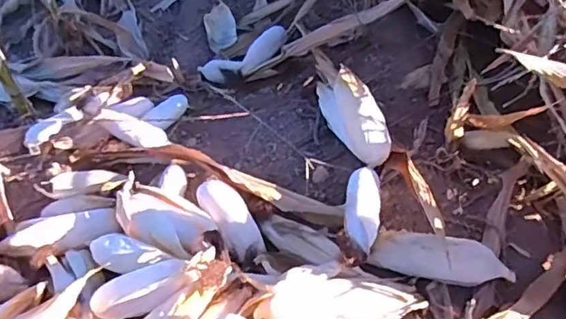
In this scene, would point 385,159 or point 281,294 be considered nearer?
point 281,294

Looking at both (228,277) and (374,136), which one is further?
(374,136)

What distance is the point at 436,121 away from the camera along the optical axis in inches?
42.25

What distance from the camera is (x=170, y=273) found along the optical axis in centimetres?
77.6

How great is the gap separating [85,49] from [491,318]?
121.0cm

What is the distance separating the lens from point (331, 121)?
1.027 metres

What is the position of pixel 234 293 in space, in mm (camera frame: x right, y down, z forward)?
(-68, 189, 770)

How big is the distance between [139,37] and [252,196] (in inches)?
28.28

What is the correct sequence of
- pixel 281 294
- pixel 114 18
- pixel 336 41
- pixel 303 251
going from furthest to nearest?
pixel 114 18, pixel 336 41, pixel 303 251, pixel 281 294

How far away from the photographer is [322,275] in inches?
30.73

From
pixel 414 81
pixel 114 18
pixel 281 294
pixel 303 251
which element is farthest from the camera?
pixel 114 18

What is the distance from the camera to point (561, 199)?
866 millimetres

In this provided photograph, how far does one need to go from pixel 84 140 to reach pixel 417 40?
0.759 m

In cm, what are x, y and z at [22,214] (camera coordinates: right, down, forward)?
(-47.8, 10.1, 100.9)

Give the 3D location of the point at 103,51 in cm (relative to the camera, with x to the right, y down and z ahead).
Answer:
(-48.5, -29.3, 147.0)

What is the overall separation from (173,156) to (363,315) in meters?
0.473

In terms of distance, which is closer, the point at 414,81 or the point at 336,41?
the point at 414,81

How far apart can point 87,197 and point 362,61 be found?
2.102 feet

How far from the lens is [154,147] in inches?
41.58

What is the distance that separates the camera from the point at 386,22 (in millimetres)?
1287

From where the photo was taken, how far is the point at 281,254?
87.3 cm

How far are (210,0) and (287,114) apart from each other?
1.998 feet

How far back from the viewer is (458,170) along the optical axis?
964 mm
